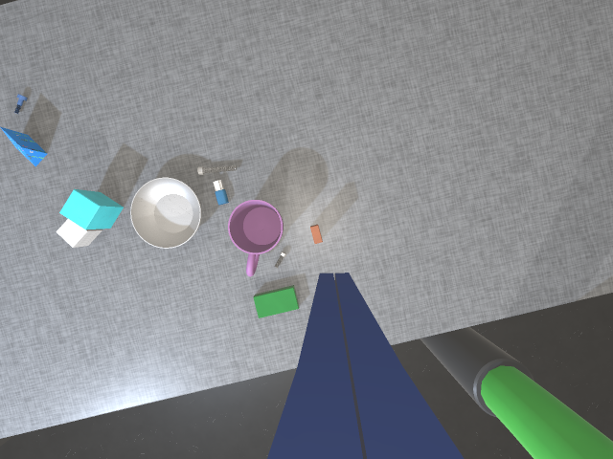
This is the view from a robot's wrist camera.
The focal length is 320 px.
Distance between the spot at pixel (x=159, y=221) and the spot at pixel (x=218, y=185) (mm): 108 mm
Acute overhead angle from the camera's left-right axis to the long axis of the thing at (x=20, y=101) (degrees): 67°
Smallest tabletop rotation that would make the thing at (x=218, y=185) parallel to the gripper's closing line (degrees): 76°
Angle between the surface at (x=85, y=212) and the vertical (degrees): 90°
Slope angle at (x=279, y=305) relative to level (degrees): 0°
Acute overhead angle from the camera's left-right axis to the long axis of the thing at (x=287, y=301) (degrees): 14°
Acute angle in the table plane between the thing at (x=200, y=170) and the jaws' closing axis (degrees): 4°
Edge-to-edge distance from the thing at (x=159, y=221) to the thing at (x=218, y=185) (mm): 25 mm
